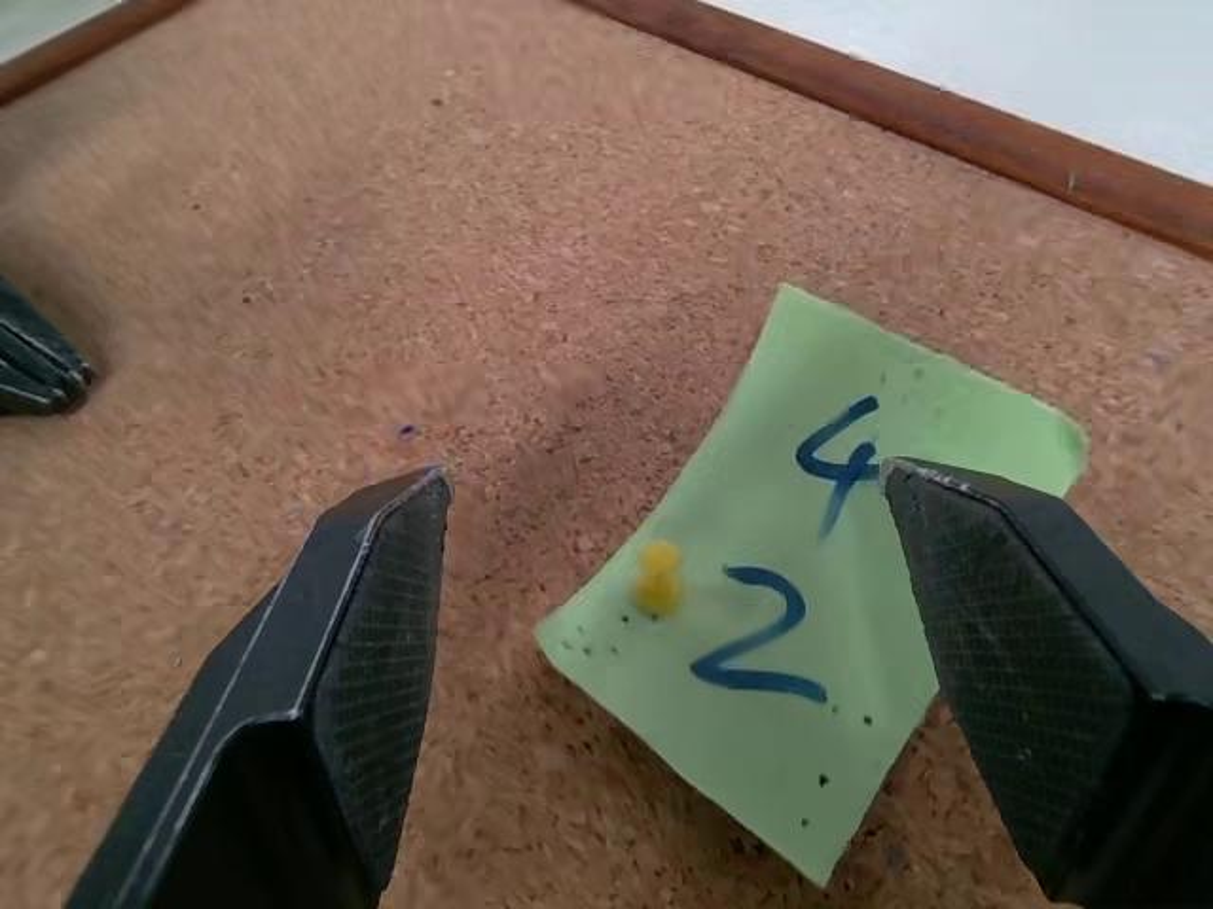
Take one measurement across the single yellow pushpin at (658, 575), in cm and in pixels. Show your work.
Actual span ≈ 1.2 cm
Opposite edges: (658, 540), (658, 616)
Span in the image = 616 - 540 = 76 px
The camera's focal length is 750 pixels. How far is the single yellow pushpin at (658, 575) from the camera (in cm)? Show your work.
Depth = focal length * actual span / span in the image = 750 * 1.2 / 76 = 11.8 cm
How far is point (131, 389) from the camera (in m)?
0.157
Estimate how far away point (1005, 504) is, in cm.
7.9
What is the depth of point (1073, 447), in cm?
12.5
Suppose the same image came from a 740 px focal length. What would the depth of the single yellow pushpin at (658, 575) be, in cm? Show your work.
Depth = focal length * actual span / span in the image = 740 * 1.2 / 76 = 11.7 cm
